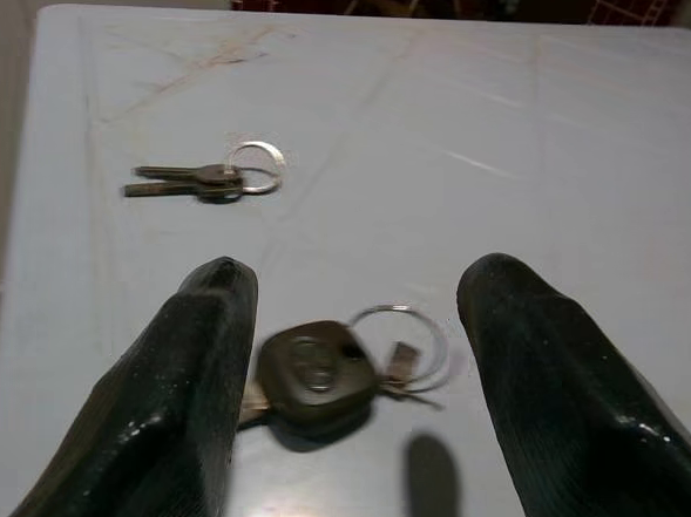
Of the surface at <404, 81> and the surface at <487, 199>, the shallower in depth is the surface at <487, 199>.
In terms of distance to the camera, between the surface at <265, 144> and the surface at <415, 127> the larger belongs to the surface at <415, 127>.
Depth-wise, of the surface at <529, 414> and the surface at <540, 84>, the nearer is the surface at <529, 414>.
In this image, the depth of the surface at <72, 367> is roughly 13.1 centimetres.
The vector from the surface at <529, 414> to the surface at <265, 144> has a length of 18.7 centimetres.
